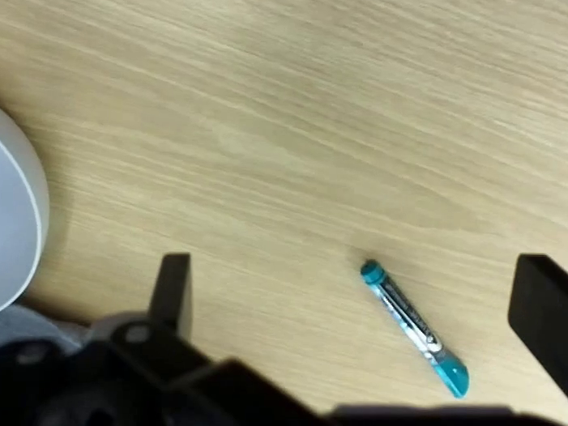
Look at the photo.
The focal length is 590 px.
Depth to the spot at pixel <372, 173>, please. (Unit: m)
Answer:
approx. 0.399 m
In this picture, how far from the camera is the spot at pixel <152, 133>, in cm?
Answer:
approx. 38.6 cm
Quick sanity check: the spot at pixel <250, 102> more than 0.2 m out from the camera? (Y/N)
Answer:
Y
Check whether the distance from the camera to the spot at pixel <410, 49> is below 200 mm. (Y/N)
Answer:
N
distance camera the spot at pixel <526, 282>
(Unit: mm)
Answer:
approx. 157 mm
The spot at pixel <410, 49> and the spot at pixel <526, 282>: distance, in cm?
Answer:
approx. 23.2 cm
